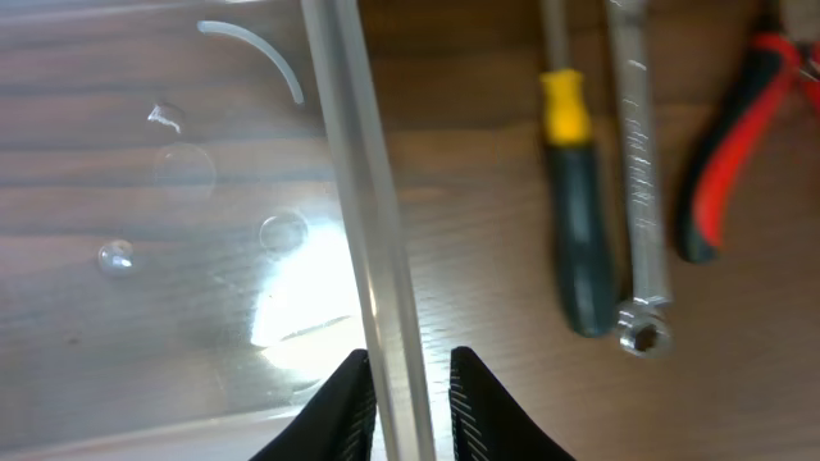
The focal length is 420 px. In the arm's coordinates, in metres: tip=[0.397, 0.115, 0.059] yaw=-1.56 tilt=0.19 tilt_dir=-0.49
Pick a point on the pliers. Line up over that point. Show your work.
Pliers: pixel (782, 58)
Spot straight below the gripper: (390, 270)
Offset right in the image ≈ 0.135 m
Offset up in the image ≈ 0.080 m
Image right, in the arm's axes = (cos(yaw), sin(yaw)) = (cos(-1.56), sin(-1.56)) = (0.011, -1.000)
Image up, in the arm's axes = (-sin(yaw), cos(yaw)) = (1.000, 0.011)
Move = offset right · image right + offset up · image up = 0.135 · (0.011, -1.000) + 0.080 · (1.000, 0.011) = (0.081, -0.134) m
New position = tip + move = (0.397, 0.115) + (0.081, -0.134) = (0.478, -0.019) m
Distance to move = √(0.081² + (-0.134)²) = 0.157 m
Lined up before moving (within 0.02 m)? 0.157 ≥ 0.02, so no
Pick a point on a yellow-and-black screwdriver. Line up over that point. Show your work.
Yellow-and-black screwdriver: pixel (582, 245)
Spot straight below the gripper: (390, 270)
Offset right in the image ≈ 0.067 m
Offset up in the image ≈ 0.014 m
Image right, in the arm's axes = (cos(yaw), sin(yaw)) = (cos(-1.56), sin(-1.56)) = (0.011, -1.000)
Image up, in the arm's axes = (-sin(yaw), cos(yaw)) = (1.000, 0.011)
Move = offset right · image right + offset up · image up = 0.067 · (0.011, -1.000) + 0.014 · (1.000, 0.011) = (0.015, -0.067) m
New position = tip + move = (0.397, 0.115) + (0.015, -0.067) = (0.412, 0.048) m
Distance to move = √(0.015² + (-0.067)²) = 0.069 m
Lined up before moving (within 0.02 m)? 0.069 ≥ 0.02, so no
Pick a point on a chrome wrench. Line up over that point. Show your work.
Chrome wrench: pixel (645, 332)
Spot straight below the gripper: (390, 270)
Offset right in the image ≈ 0.110 m
Offset up in the image ≈ -0.030 m
Image right, in the arm's axes = (cos(yaw), sin(yaw)) = (cos(-1.56), sin(-1.56)) = (0.011, -1.000)
Image up, in the arm's axes = (-sin(yaw), cos(yaw)) = (1.000, 0.011)
Move = offset right · image right + offset up · image up = 0.110 · (0.011, -1.000) + (-0.030) · (1.000, 0.011) = (-0.029, -0.110) m
New position = tip + move = (0.397, 0.115) + (-0.029, -0.110) = (0.368, 0.005) m
Distance to move = √((-0.029)² + (-0.110)²) = 0.114 m
Lined up before moving (within 0.02 m)? 0.114 ≥ 0.02, so no
